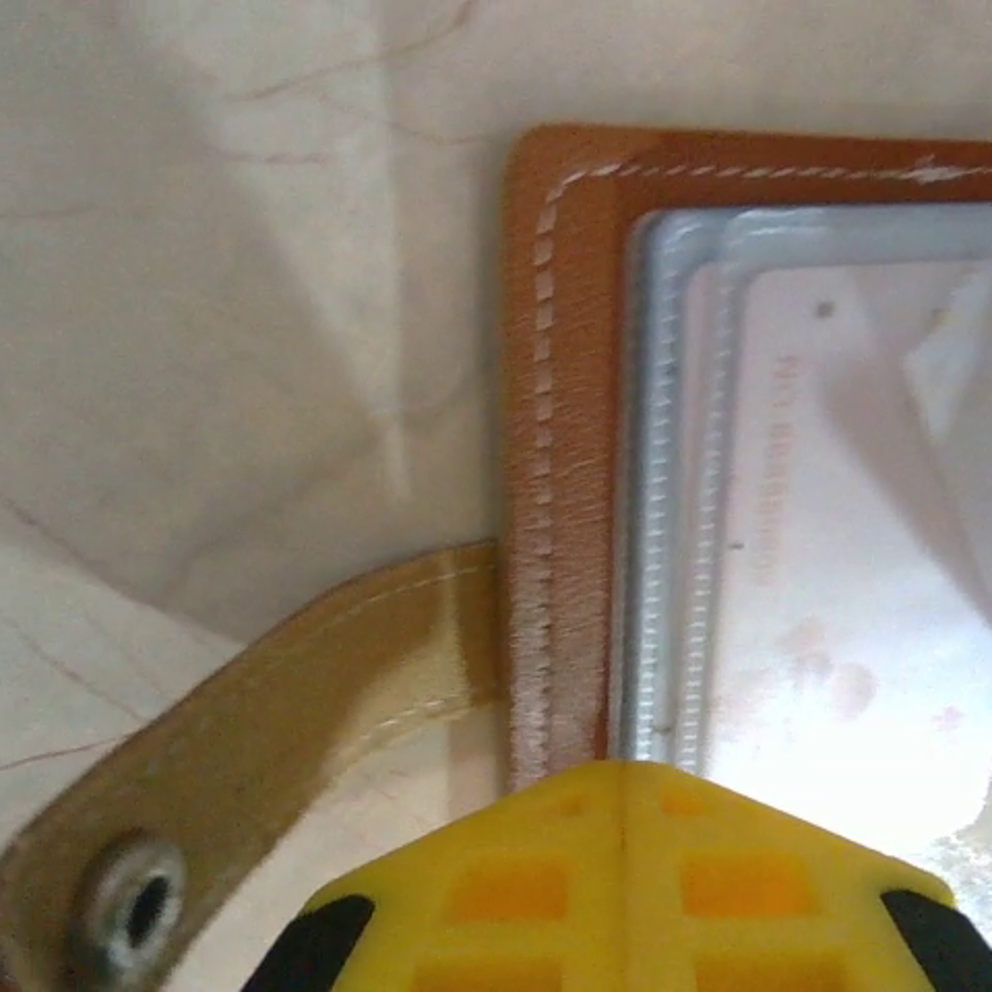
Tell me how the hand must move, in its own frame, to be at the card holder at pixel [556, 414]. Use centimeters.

Using the gripper's own axes, the move from the fingertips to the card holder at pixel [556, 414] is 1 cm left, 4 cm up and 1 cm forward.

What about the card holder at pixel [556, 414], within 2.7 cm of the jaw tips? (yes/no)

No.

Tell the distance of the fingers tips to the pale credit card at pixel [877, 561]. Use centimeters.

About 4 cm from the pale credit card at pixel [877, 561].

